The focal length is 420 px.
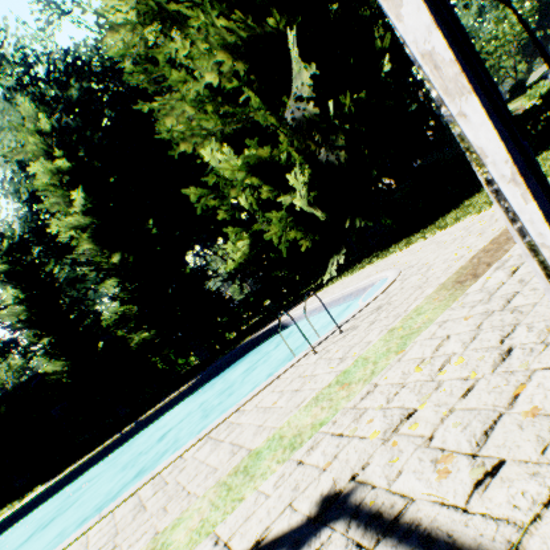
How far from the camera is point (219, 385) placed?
1703 cm

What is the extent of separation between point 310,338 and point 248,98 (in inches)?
429

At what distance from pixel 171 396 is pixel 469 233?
40.2 ft

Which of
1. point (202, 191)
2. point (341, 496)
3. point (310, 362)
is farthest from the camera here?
point (202, 191)

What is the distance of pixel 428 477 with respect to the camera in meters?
2.24

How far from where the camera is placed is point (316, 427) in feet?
13.5

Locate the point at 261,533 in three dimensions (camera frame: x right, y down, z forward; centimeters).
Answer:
(-9, 184, 286)

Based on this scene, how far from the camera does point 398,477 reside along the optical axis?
2432mm

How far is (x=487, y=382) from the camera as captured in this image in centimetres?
280

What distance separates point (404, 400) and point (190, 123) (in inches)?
877

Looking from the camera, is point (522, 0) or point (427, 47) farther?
point (522, 0)

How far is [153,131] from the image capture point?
3624 cm

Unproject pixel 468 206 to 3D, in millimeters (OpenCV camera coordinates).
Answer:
(6494, -2261, 13770)

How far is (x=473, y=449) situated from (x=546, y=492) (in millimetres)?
576

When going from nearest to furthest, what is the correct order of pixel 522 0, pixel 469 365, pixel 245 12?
pixel 469 365
pixel 245 12
pixel 522 0

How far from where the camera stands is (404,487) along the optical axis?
7.57ft

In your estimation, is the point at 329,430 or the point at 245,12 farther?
the point at 245,12

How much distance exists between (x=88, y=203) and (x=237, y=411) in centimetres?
1983

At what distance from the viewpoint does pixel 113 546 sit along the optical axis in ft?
15.2

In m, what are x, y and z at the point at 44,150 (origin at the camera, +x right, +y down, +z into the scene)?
(-11.84, -6.30, 24.78)

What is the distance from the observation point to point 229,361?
17437 mm

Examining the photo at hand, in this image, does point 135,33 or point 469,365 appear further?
point 135,33

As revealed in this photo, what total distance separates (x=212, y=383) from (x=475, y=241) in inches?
479
